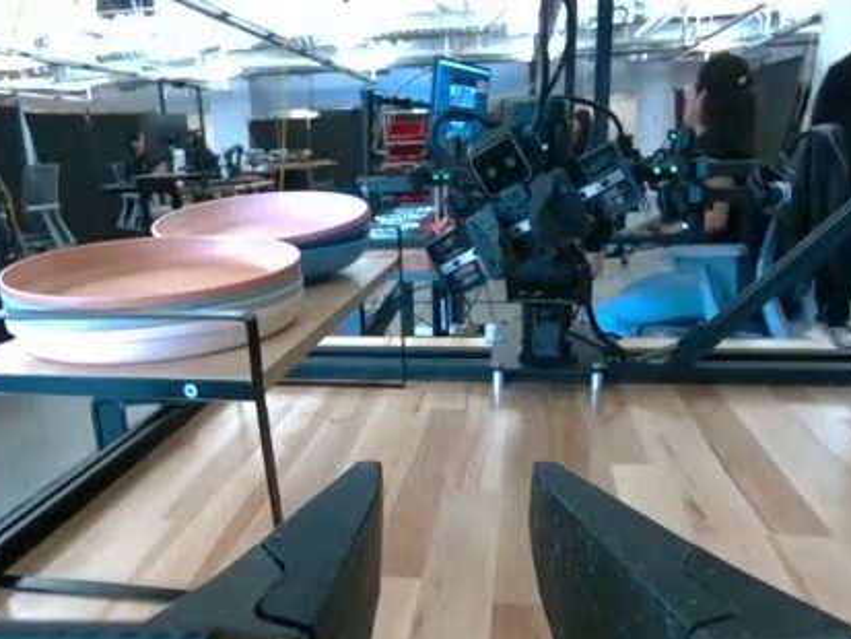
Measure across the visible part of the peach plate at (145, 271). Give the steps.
Real span ~ 18.8 cm
Opposite edges: (1, 273), (299, 273)
Span in pixels = 299 - 1 = 298 px
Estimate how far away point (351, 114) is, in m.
4.223
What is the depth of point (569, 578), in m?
0.086
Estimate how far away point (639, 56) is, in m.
3.466
